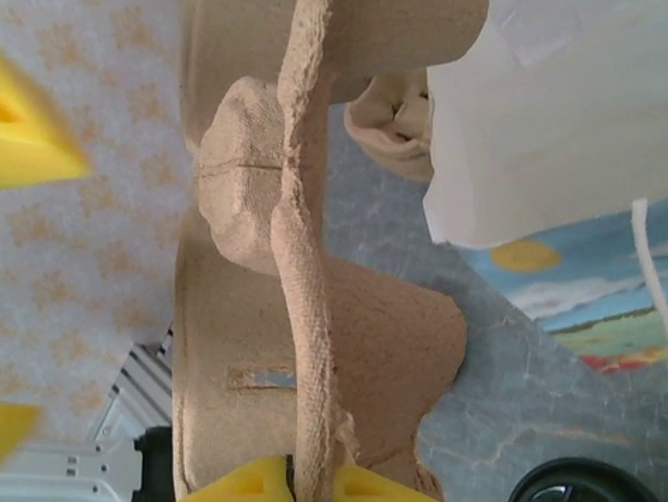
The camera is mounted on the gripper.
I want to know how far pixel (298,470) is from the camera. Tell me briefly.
It's roughly 0.074 m from the lens.
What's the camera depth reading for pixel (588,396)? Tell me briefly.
It's about 0.426 m away.
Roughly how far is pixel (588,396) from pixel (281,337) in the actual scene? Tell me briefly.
0.355 m or so.
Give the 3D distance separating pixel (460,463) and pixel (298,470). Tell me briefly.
Best guess: 0.436 m.
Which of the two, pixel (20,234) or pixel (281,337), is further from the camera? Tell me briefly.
Pixel (20,234) is farther.
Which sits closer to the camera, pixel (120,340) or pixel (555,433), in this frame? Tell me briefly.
Pixel (555,433) is closer.
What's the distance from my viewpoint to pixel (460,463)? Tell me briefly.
The depth is 0.467 m.
